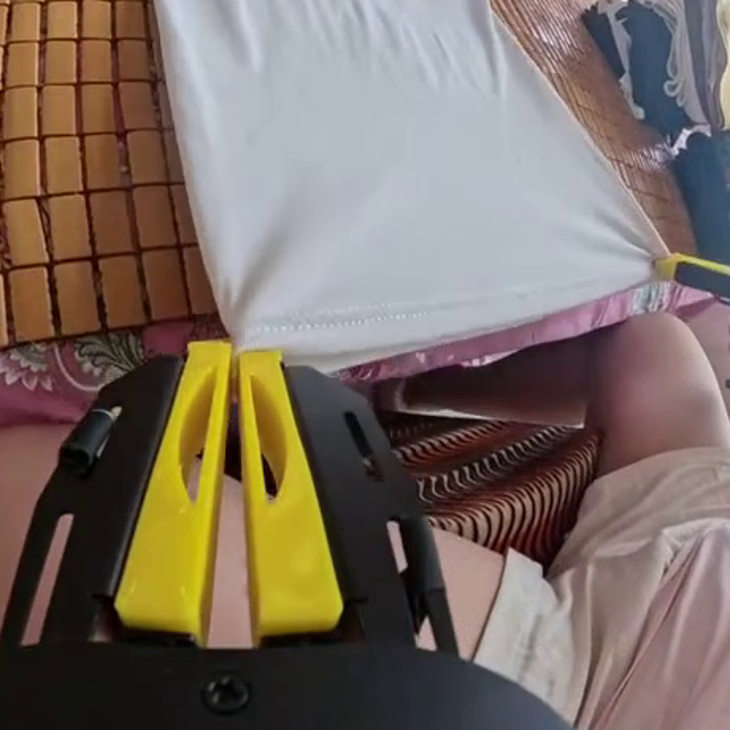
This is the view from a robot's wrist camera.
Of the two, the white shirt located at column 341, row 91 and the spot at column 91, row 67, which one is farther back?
The farther one is the white shirt located at column 341, row 91.
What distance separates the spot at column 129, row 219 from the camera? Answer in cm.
26.6 cm or so.
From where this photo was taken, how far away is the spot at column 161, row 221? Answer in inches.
It's roughly 10.9 in from the lens.
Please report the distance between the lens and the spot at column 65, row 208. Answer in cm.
24.2 cm.
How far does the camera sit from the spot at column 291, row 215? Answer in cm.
Roughly 33.2 cm from the viewpoint.
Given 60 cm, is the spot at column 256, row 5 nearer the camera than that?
Yep.
